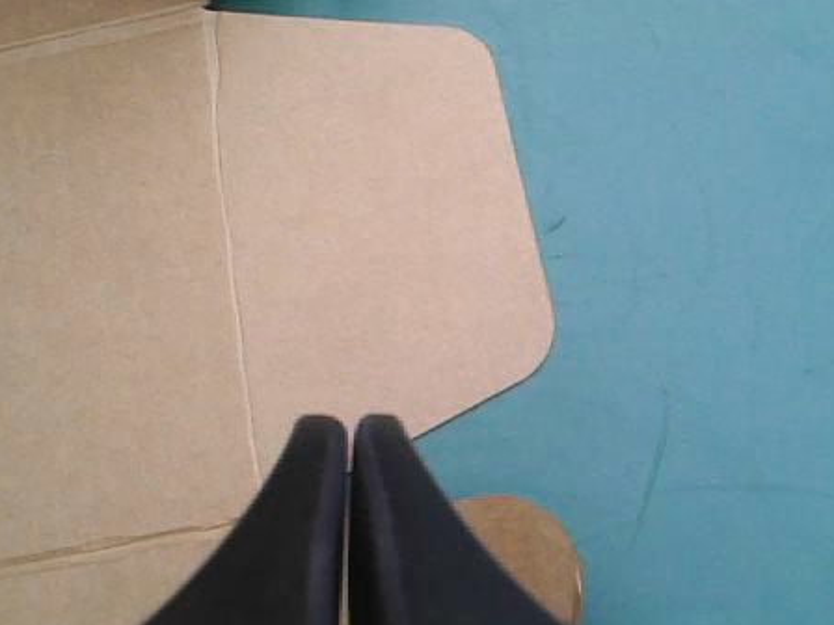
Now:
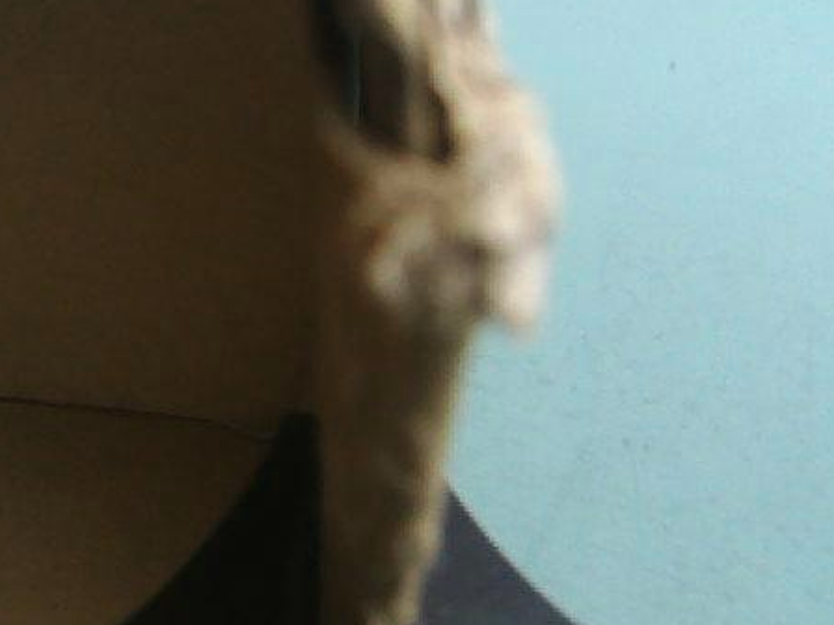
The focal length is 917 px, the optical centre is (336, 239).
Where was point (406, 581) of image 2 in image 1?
on the gripper
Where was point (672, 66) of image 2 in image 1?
out of view
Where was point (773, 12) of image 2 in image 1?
out of view
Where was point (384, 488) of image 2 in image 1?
on the gripper
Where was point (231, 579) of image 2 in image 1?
on the gripper
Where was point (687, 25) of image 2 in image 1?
out of view
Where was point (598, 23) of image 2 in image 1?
out of view
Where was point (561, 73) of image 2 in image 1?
out of view
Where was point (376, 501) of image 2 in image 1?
on the gripper
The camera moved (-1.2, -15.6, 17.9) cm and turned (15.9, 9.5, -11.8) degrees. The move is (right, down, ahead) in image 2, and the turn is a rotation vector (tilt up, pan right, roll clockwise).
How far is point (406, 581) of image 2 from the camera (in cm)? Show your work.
Match in image 1: it moves with the camera, so can't triangulate
Depth ≈ 8.0 cm
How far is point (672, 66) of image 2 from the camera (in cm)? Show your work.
Match in image 1: out of view, so can't triangulate
Depth ≈ 34.0 cm
